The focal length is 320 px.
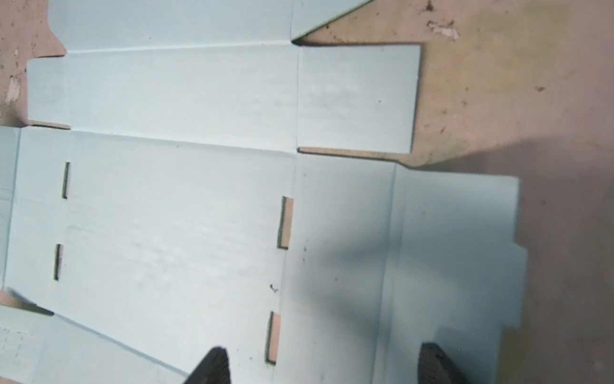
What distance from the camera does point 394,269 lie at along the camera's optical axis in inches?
4.59

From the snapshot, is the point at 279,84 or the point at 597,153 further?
the point at 279,84

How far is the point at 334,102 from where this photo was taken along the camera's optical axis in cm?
12.4

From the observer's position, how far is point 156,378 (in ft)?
0.54

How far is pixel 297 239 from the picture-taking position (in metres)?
0.13

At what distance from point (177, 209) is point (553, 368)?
15.6 cm

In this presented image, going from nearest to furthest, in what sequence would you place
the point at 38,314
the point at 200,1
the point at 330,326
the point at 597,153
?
the point at 597,153
the point at 330,326
the point at 200,1
the point at 38,314

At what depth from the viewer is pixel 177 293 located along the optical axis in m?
0.16

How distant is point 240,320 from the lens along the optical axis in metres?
0.14

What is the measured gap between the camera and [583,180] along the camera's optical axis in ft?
0.30

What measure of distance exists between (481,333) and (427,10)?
0.10m

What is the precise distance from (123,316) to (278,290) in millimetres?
95

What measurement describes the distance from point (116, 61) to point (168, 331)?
0.14 m

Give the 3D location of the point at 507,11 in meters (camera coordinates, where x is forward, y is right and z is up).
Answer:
(0.101, 0.066, 0.056)

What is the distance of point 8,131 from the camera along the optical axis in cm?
20.8

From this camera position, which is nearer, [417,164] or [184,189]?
[417,164]

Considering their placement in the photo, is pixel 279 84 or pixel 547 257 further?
pixel 279 84

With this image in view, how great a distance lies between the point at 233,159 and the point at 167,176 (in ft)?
0.13

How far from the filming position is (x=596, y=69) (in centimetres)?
9.1

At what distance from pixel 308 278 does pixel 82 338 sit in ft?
0.47

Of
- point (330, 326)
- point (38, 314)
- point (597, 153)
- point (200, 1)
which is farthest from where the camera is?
point (38, 314)

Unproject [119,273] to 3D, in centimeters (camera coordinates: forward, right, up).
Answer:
(17.5, -9.9, -4.0)

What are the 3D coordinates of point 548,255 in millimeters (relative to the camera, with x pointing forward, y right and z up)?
(97, 75, -18)
